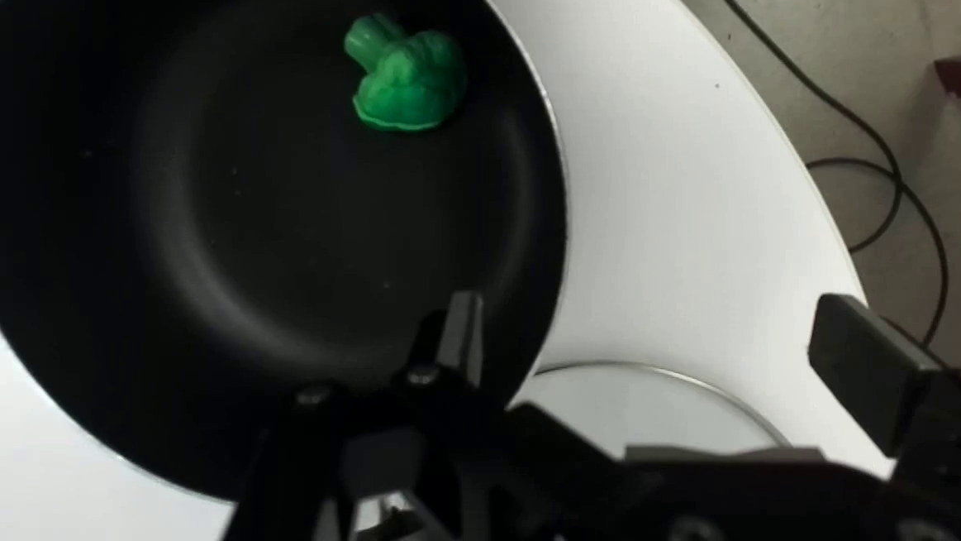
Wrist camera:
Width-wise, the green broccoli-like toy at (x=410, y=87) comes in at 4.7 centimetres.
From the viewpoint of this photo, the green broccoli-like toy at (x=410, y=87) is 27.3 centimetres away.
